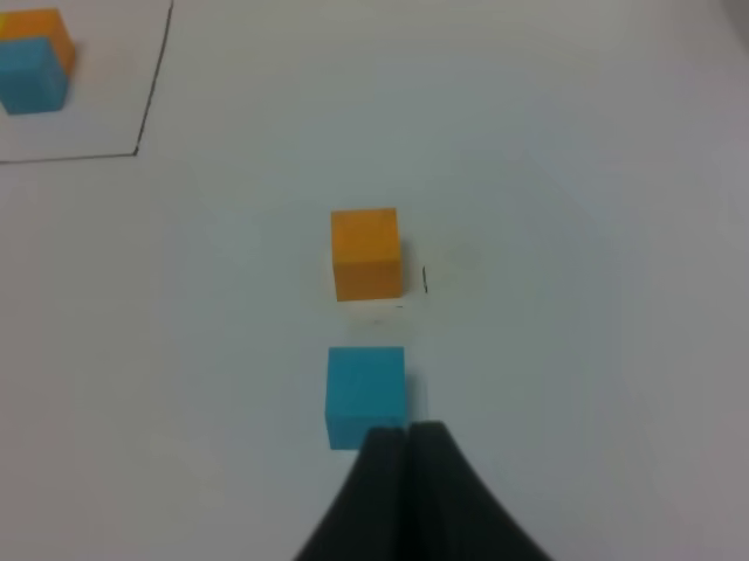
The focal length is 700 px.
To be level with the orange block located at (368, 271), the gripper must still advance 11.2 in.
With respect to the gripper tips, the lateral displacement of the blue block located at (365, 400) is 0.3 in to the left.
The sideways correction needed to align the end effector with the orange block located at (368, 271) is 0.2 in to the left.
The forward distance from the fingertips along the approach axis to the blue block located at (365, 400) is 8.2 in.
